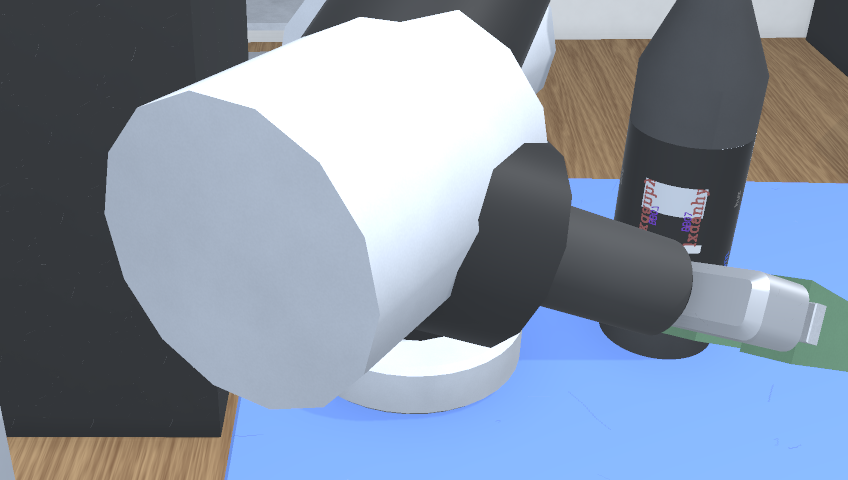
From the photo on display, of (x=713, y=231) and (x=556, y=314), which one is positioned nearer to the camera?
(x=713, y=231)

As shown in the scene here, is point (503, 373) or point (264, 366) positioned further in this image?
point (503, 373)

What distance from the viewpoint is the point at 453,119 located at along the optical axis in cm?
33.3

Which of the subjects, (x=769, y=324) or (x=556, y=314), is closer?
(x=769, y=324)

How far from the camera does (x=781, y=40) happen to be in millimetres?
3292

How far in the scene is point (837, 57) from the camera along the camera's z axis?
10.091 ft

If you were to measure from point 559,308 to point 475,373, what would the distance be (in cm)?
21.1

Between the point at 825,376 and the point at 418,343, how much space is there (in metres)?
0.27

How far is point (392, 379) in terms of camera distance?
590 mm

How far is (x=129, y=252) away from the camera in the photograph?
0.34 meters

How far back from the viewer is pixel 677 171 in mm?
602

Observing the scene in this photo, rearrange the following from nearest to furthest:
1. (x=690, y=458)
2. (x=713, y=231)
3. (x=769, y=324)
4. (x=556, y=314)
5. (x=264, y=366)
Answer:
(x=264, y=366) → (x=769, y=324) → (x=690, y=458) → (x=713, y=231) → (x=556, y=314)

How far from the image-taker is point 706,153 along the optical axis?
0.59m

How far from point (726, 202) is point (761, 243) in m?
0.21

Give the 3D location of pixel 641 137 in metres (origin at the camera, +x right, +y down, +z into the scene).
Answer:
(0.130, -0.061, 0.612)

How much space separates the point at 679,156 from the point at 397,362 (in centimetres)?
20.3

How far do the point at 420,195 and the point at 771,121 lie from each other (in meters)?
2.57

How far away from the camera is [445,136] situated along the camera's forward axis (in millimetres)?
327

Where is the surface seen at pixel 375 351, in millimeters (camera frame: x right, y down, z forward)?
(-15, 33, 307)

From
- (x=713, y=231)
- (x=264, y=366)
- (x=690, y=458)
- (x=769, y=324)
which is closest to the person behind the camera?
(x=264, y=366)

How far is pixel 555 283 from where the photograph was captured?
0.38 metres

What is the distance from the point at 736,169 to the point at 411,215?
357 mm

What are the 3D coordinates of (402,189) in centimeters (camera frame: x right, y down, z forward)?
(-0.6, -1.5, 30.3)
